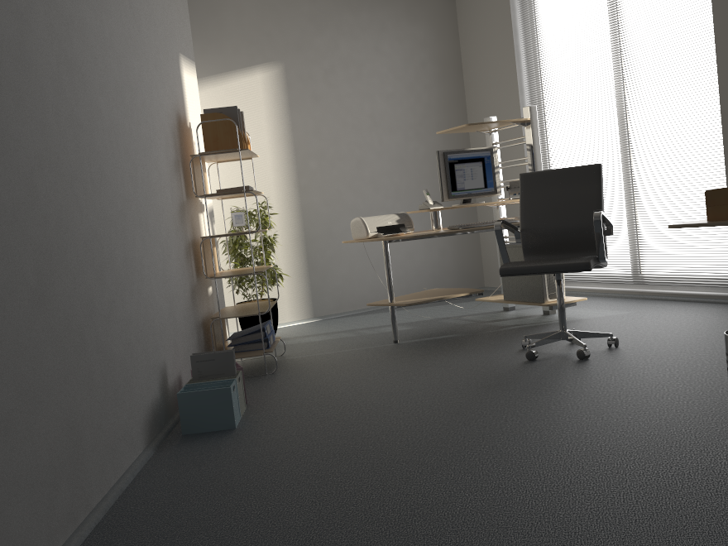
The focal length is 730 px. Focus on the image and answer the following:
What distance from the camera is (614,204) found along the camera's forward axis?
20.2ft

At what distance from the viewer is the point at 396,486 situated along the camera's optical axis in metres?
2.43

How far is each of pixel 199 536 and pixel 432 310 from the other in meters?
4.42

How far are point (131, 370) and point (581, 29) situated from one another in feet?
15.6

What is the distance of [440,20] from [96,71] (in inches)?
195

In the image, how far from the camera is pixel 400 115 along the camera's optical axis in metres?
7.06

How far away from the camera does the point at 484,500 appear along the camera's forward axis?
224 centimetres

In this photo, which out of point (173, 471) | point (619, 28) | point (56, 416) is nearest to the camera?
point (56, 416)

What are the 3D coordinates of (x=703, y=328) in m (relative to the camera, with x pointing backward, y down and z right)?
(-4.42, 0.33, 2.04)

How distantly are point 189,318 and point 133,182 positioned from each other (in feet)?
3.57

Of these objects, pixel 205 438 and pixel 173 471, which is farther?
pixel 205 438

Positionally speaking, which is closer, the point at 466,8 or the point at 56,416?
the point at 56,416

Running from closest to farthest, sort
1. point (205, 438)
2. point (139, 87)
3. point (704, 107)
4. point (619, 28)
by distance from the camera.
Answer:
1. point (205, 438)
2. point (139, 87)
3. point (704, 107)
4. point (619, 28)

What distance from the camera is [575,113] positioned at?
6407mm

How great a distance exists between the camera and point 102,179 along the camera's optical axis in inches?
115

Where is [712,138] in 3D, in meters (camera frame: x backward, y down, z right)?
(-5.29, -0.97, 2.51)

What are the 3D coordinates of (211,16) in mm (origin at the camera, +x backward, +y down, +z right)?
(-6160, -2165, -1291)

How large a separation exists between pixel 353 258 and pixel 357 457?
4156 mm

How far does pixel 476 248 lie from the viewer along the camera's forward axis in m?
7.52

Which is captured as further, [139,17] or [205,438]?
[139,17]

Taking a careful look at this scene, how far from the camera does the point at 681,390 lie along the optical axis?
10.4 feet

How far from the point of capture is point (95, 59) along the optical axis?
3.00 metres

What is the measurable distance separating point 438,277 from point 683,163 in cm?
258
